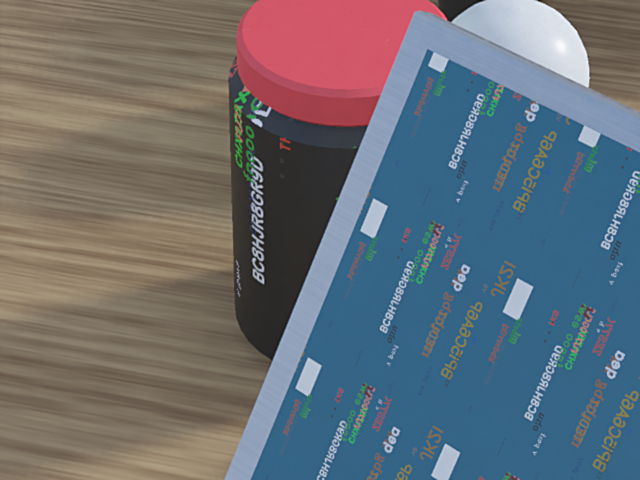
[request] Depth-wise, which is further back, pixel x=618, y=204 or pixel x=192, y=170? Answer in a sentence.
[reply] That would be pixel x=192, y=170.
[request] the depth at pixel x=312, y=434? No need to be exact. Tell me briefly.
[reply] About 54 centimetres from the camera.
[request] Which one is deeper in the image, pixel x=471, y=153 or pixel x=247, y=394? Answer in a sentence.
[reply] Pixel x=247, y=394 is further.
